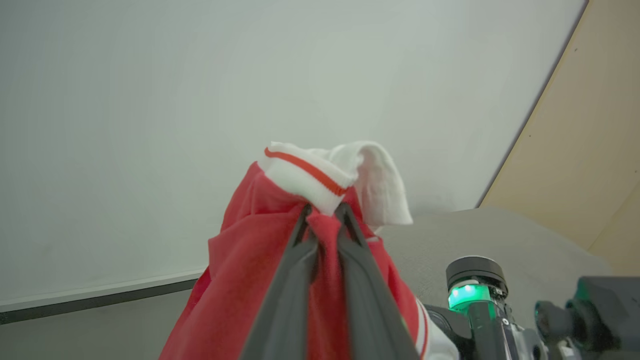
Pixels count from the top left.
farther one between the surface at (68, 287) and the surface at (513, 259) ... the surface at (513, 259)
spatial distance the surface at (563, 186) to the surface at (513, 259) ... 33.4 inches
the surface at (487, 89) distance from lens ... 41.8 inches
farther from viewpoint the surface at (563, 186) vs the surface at (519, 253) ... the surface at (563, 186)
estimated depth of the surface at (420, 18) ... 28.4 inches
